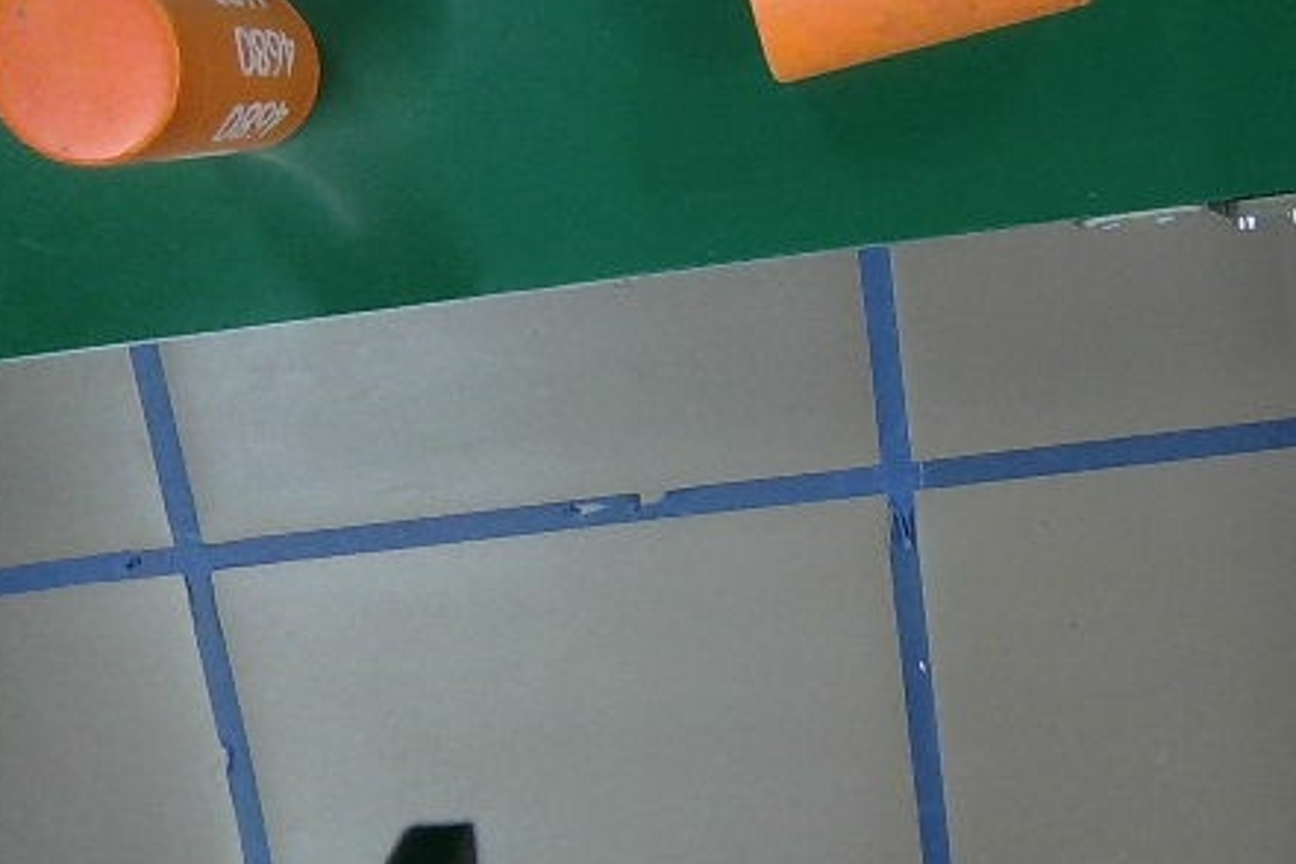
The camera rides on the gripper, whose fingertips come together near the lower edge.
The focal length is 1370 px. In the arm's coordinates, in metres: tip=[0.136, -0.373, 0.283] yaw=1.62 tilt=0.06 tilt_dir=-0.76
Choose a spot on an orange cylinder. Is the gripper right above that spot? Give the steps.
Orange cylinder: pixel (116, 60)
Going straight down, the gripper lands at: (862, 390)
Error right in the image ≈ -0.159 m
Error up in the image ≈ 0.101 m
Image right, in the arm's axes = (cos(yaw), sin(yaw)) = (cos(1.62), sin(1.62)) = (-0.049, 0.999)
Image up, in the arm's axes = (-sin(yaw), cos(yaw)) = (-0.999, -0.049)
Move = error right * image right + error up * image up = -0.159 * (-0.049, 0.999) + 0.101 * (-0.999, -0.049) = (-0.093, -0.164) m
New position = tip + move = (0.136, -0.373) + (-0.093, -0.164) = (0.043, -0.537) m
Distance to move = sqrt((-0.093)^2 + (-0.164)^2) = 0.189 m
Lined up (within 0.02 m)? 0.189 >= 0.02, so no
